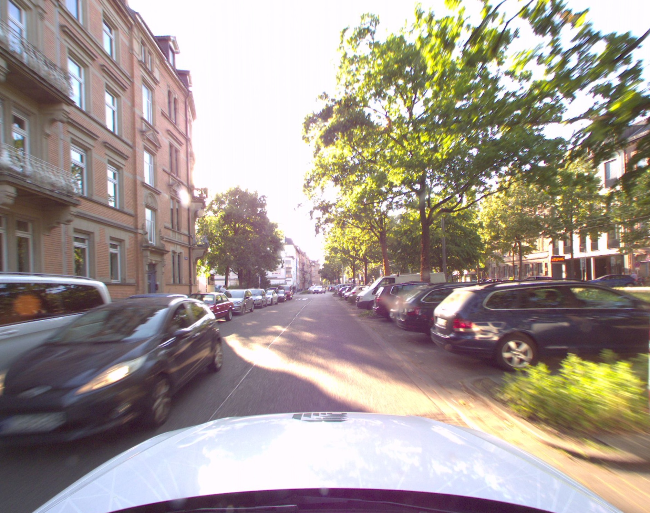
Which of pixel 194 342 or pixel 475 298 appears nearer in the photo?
pixel 194 342

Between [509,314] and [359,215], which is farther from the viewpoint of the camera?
[359,215]

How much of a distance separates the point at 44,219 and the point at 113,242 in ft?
15.0

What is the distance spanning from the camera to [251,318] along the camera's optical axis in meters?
16.7

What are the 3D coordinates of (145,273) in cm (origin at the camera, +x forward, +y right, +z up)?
(1805, -986, -93)

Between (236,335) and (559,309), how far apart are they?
860 cm

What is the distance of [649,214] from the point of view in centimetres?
2951

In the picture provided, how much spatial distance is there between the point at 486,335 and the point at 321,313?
1335 cm

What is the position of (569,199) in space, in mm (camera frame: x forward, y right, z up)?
(36910, 25886, 5819)

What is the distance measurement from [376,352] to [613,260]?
53555 millimetres

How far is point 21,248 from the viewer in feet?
37.5

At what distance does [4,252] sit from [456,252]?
28.1 meters

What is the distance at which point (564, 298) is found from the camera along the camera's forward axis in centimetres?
569

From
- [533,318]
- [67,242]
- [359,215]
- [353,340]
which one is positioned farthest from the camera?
[359,215]

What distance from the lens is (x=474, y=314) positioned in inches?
225

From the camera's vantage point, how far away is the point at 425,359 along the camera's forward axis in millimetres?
6701

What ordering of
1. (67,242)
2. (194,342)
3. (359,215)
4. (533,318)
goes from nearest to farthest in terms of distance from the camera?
1. (194,342)
2. (533,318)
3. (67,242)
4. (359,215)

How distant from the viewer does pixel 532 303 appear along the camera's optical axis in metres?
5.69

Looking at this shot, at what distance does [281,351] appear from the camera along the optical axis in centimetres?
766

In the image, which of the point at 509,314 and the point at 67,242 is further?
the point at 67,242

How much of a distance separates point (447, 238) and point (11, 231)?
92.8ft

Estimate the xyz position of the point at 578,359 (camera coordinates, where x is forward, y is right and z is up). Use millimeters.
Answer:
(3974, 3010, -1218)

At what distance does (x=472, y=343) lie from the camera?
5.63 meters
